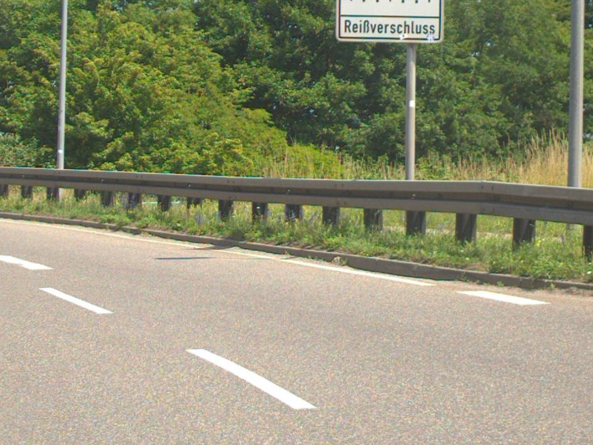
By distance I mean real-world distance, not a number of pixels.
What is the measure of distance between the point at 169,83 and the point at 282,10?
13547 mm

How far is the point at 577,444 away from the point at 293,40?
191 ft

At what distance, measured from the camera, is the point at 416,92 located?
219 ft

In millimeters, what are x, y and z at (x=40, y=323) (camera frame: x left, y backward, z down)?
(1887, -15797, 739)

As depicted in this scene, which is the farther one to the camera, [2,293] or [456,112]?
[456,112]

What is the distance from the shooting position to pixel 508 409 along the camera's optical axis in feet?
36.0

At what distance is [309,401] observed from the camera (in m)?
11.3

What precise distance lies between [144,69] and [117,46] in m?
1.50

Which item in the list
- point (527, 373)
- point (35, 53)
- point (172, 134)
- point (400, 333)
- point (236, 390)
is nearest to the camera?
point (236, 390)

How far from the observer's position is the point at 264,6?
225 feet

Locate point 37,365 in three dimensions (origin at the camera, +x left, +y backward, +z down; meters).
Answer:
(1.58, -13.08, 0.87)

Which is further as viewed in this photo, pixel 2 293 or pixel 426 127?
pixel 426 127

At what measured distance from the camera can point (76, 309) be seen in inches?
667

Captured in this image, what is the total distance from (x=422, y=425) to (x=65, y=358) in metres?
3.64

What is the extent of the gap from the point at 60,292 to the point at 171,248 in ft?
23.1

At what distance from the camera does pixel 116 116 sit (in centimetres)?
5573

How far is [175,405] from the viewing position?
1132cm

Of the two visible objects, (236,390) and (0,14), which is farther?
(0,14)

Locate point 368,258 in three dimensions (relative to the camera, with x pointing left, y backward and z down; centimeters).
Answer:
(-73, -2178, 36)

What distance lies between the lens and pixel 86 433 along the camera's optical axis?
10440 millimetres

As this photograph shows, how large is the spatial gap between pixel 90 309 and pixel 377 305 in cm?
226

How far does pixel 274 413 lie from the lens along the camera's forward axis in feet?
35.7

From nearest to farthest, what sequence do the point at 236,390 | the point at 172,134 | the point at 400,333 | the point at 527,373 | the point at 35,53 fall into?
the point at 236,390 < the point at 527,373 < the point at 400,333 < the point at 172,134 < the point at 35,53
